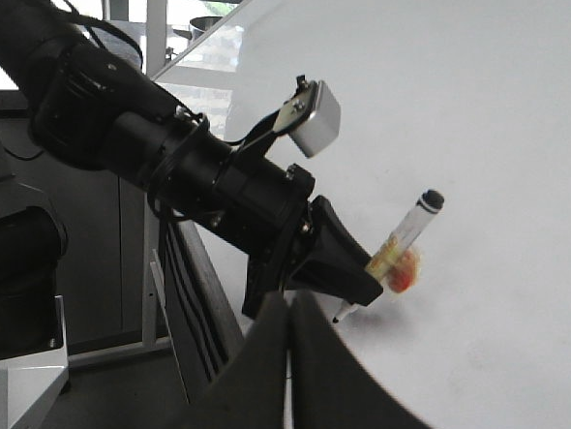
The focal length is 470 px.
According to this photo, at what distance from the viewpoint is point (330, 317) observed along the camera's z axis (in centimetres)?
37.4

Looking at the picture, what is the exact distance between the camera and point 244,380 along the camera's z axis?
0.08m

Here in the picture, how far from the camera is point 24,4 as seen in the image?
0.945ft

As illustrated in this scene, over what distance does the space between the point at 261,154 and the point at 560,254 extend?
9.12 inches

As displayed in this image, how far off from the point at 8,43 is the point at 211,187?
0.483 ft

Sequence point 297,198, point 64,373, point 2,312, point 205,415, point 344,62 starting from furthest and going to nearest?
point 344,62 > point 64,373 > point 2,312 > point 297,198 > point 205,415

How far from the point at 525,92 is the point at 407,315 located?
23.6cm

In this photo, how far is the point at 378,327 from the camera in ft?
1.28

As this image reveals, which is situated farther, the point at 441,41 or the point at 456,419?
the point at 441,41

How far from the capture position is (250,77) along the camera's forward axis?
0.73 metres

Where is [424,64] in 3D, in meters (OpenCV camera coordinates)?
(0.156, -0.168, 0.526)

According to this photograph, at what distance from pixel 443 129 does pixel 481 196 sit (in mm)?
91

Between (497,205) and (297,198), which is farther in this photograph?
(497,205)

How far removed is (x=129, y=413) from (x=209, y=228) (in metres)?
1.13

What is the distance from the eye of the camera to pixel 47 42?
28.1cm

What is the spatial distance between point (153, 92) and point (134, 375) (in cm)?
123.6

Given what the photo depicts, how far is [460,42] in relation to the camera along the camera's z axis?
0.51 meters

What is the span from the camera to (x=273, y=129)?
0.28 meters

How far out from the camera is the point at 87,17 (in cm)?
31.8

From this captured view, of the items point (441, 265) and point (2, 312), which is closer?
point (441, 265)

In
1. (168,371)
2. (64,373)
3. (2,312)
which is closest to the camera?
(2,312)

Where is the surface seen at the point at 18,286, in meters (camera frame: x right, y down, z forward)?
(-0.263, 0.070, 0.478)

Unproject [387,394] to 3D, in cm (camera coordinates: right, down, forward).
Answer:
(1.5, 2.7, 7.2)
